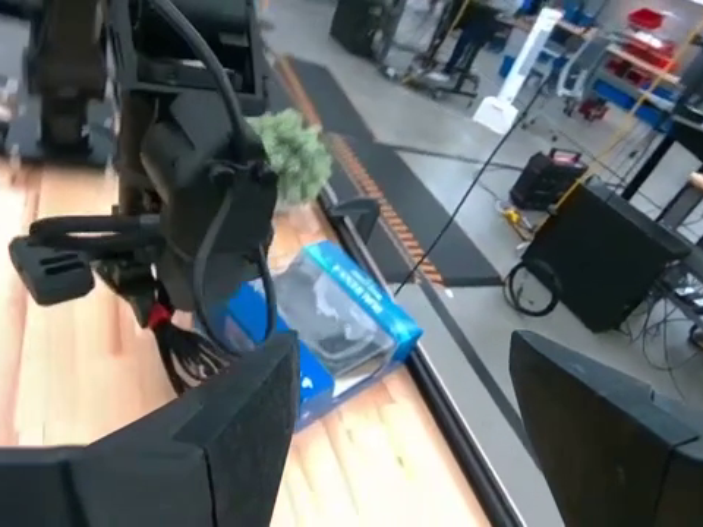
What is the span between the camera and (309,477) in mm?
425

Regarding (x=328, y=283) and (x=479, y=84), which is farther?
(x=479, y=84)

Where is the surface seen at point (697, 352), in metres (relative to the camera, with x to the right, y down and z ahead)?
(1.967, 0.503, 2.592)

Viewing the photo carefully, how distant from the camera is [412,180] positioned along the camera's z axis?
9.958 feet

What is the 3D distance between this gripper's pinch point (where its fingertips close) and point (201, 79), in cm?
21.9

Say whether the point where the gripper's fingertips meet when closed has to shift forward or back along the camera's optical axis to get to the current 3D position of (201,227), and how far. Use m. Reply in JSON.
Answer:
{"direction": "forward", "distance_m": 0.145}

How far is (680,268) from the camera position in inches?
89.72

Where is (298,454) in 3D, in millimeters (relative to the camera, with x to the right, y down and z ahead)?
(-49, 178, 440)

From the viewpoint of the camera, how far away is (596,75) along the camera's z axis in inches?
195.46

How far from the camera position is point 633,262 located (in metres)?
2.161

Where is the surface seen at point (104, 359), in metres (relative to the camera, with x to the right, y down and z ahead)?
(-0.230, 0.090, 0.448)

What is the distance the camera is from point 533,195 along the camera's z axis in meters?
3.196

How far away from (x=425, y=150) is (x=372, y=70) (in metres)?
1.604

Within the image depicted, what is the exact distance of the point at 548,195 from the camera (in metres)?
3.223

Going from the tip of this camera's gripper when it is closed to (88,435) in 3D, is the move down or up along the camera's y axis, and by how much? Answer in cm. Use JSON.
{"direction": "down", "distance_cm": 12.1}

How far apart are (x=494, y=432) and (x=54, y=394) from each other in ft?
5.055

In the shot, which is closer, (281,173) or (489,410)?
(281,173)

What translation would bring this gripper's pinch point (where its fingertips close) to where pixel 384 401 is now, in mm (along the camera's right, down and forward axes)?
(23, 134, 413)

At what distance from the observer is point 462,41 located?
450.2 centimetres

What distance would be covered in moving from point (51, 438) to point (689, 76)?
10.374 ft

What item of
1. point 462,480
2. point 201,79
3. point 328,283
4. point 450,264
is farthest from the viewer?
point 450,264

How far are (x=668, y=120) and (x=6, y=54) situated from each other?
299.9 cm

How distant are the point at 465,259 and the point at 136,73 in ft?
7.726

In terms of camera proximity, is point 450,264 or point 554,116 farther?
point 554,116

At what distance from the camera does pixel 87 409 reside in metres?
0.406

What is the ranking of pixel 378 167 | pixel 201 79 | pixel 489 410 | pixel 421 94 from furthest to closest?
pixel 421 94 > pixel 378 167 > pixel 489 410 > pixel 201 79

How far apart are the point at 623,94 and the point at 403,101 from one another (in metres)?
2.508
